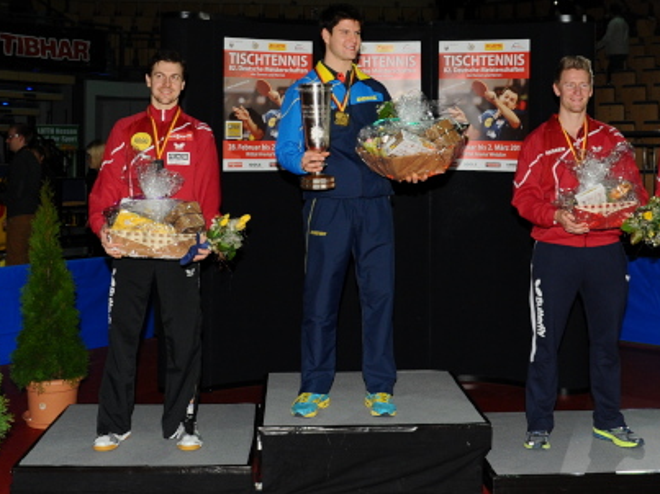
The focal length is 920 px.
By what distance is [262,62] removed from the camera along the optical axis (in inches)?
222

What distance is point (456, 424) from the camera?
385 centimetres

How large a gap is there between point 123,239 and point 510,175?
2.84 metres

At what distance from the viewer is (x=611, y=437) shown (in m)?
4.17

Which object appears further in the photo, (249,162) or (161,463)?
(249,162)

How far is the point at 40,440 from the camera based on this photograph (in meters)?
4.24

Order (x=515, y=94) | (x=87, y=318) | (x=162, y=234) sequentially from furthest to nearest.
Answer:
(x=87, y=318), (x=515, y=94), (x=162, y=234)

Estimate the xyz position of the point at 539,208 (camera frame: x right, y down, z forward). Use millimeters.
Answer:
(920, -169, 3983)

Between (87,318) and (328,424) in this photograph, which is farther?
(87,318)

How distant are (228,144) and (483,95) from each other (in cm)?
161

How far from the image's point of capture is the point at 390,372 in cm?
413

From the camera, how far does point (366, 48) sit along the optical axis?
5719 millimetres

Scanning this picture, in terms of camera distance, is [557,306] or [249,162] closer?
[557,306]

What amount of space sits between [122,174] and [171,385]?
948mm

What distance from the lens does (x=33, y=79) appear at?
50.4ft

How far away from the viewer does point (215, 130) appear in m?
5.61

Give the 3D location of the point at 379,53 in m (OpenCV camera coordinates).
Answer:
(0.31, -1.21, 5.72)

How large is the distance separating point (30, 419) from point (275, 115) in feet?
7.33

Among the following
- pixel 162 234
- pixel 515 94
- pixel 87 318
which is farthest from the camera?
pixel 87 318

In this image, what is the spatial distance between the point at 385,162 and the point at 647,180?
6594 mm

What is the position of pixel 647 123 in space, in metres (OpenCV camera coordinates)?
(4.22, -1.65, 11.95)

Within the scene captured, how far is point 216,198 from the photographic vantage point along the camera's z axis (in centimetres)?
417

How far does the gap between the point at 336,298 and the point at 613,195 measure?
128 centimetres
